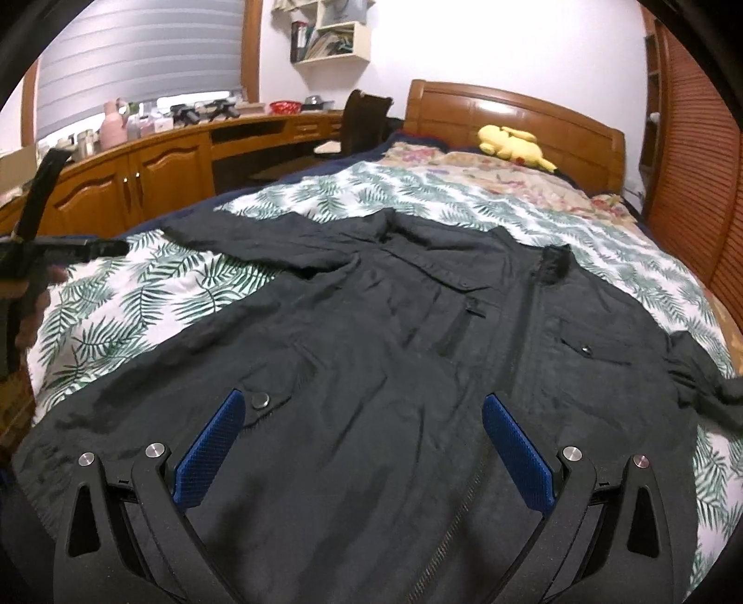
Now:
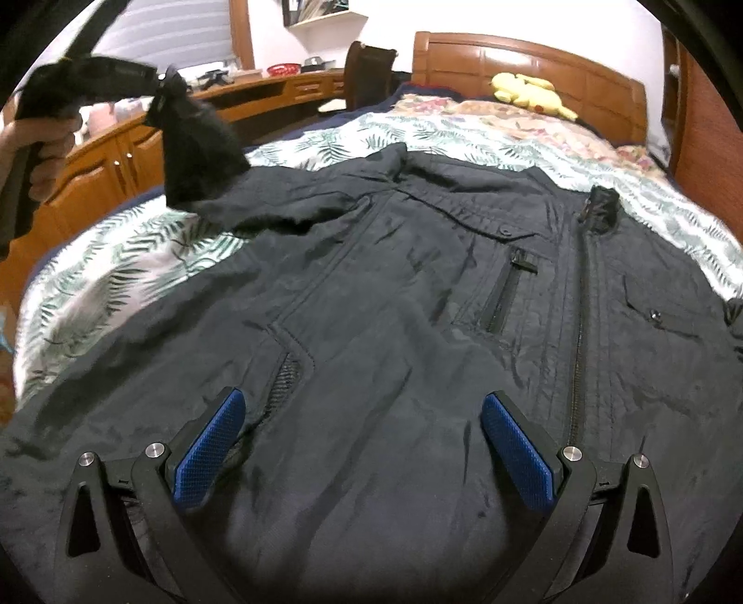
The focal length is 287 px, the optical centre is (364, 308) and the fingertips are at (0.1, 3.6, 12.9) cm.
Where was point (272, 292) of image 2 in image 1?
[291, 322]
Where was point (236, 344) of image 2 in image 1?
[259, 356]
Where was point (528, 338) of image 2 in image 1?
[470, 362]
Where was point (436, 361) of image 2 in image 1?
[404, 372]
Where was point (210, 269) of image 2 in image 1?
[240, 301]
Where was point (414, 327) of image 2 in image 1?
[390, 351]
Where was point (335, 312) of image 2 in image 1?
[337, 338]
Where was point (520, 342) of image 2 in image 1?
[464, 365]
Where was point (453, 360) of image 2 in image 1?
[417, 374]
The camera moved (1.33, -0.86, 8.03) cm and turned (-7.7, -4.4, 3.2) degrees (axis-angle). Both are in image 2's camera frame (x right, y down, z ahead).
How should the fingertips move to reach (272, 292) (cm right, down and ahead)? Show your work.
Match in image 1: (291, 322)
Lens distortion: small
Corrected for the turn = (291, 322) rotated by (7.7, 4.4, -3.2) degrees = (314, 287)
Parallax in x = 314 − 272 = 42 px
Pixels from centre = 314 − 364 = -50 px
Depth = (focal length × move right − pixels from centre × move ahead) / parallax = (287 × 1.33 − (-50) × 8.03) / 42 = (381.71 − (-401.5)) / 42 = 783.21 / 42 = 18.6 cm
Right of the camera ≈ -6.1 cm
Down from the camera ≈ -1.1 cm
From the fingertips = (right, down, depth) − fingertips = (-6.1, -1.1, 18.6) − (0.1, 3.6, 12.9) = (-6.2, -4.7, 5.7) cm
Between the fingers? no
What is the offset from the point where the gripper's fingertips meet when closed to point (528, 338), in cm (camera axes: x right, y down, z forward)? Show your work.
Match in image 1: (470, 362)
Lens distortion: too large to triangulate
Depth by eye ≈ 15.4 cm
Right of the camera ≈ 10.1 cm
Down from the camera ≈ 1.9 cm
From the fingertips = (right, down, depth) − fingertips = (10.1, 1.9, 15.4) − (0.1, 3.6, 12.9) = (10.0, -1.7, 2.5) cm
Between the fingers? no
